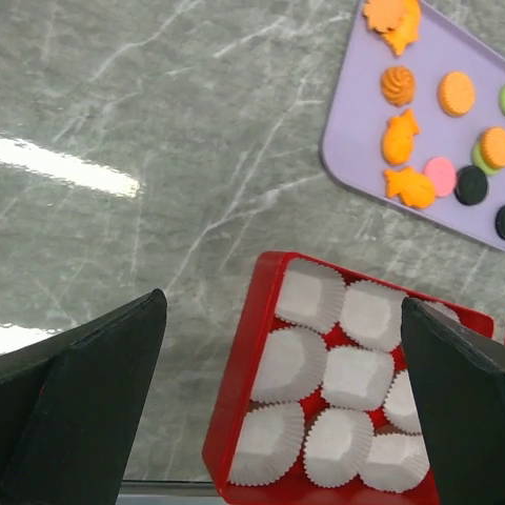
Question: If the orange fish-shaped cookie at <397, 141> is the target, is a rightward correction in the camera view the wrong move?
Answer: no

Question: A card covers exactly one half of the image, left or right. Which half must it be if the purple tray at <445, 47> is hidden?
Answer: right

